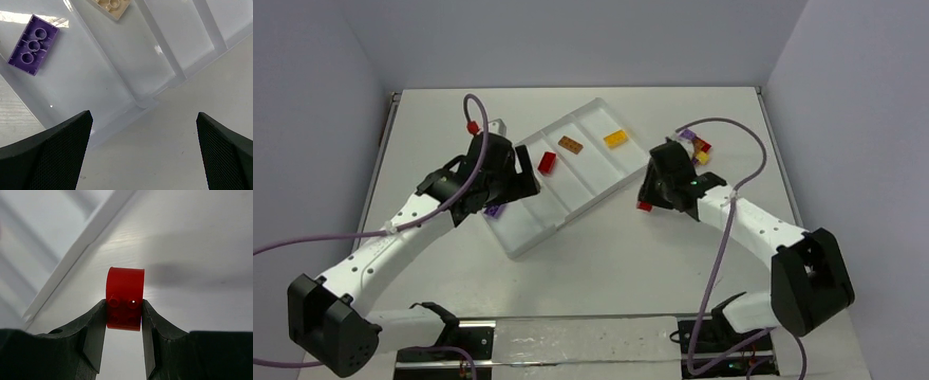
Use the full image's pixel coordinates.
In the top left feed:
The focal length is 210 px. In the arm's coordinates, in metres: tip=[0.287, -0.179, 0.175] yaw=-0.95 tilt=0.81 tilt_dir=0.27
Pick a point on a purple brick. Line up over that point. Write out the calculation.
Purple brick: pixel (33, 44)
Where the gripper would land: (109, 87)
Gap right in the picture ≈ -0.092 m
Gap up in the picture ≈ 0.056 m
Picture right, in the arm's axes = (cos(yaw), sin(yaw)) = (cos(-0.95), sin(-0.95)) = (0.582, -0.813)
Picture up, in the arm's axes = (-sin(yaw), cos(yaw)) = (0.813, 0.582)
Move = gap right × picture right + gap up × picture up = -0.092 × (0.582, -0.813) + 0.056 × (0.813, 0.582) = (-0.008, 0.107) m
Target = tip + move = (0.287, -0.179) + (-0.008, 0.107) = (0.279, -0.072) m
Distance to move = √((-0.008)² + 0.107²) = 0.107 m
Lined up before moving (within 0.02 m)? 0.107 ≥ 0.02, so no
